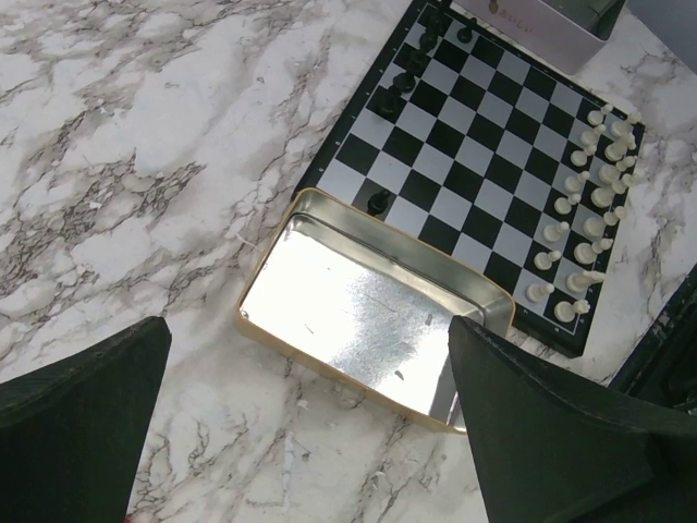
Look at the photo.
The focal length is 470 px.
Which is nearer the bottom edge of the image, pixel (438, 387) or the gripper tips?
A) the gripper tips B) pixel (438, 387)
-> B
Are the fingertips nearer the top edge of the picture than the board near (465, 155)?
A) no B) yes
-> A
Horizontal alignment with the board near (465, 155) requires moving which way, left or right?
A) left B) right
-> B
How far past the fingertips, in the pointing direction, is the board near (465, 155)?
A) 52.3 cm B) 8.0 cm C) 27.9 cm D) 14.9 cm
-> C
